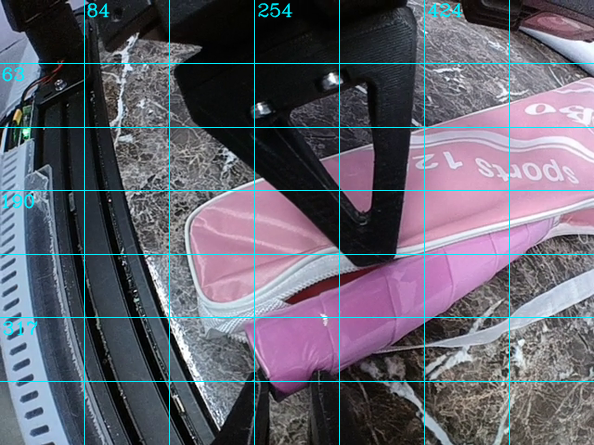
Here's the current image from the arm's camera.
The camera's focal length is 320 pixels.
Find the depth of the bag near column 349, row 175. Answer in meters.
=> 0.169
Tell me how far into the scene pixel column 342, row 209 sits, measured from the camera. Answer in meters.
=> 0.100
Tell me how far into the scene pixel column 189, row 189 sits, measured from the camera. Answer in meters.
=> 0.200
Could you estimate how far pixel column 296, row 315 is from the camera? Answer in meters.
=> 0.095
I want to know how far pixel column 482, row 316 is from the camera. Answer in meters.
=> 0.161
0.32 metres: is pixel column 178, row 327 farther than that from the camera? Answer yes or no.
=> no
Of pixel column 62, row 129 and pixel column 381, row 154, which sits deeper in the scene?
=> pixel column 62, row 129
